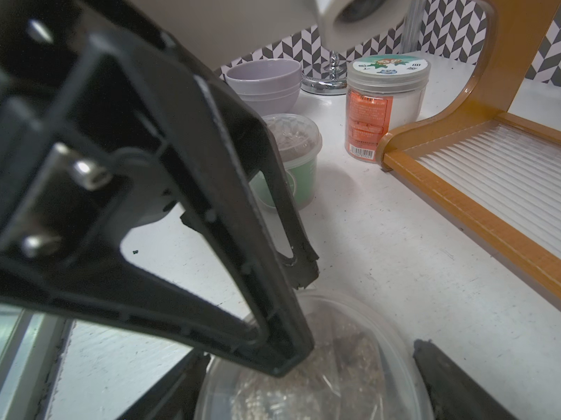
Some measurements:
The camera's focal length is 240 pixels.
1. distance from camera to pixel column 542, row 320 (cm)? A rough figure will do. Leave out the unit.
13
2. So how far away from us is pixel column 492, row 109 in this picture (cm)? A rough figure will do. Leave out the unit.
27
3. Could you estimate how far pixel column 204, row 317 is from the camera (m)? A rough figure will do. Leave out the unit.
0.07
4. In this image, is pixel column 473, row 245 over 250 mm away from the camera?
No
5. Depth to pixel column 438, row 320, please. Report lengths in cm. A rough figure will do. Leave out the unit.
14
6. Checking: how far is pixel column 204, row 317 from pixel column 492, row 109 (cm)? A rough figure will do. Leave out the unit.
37
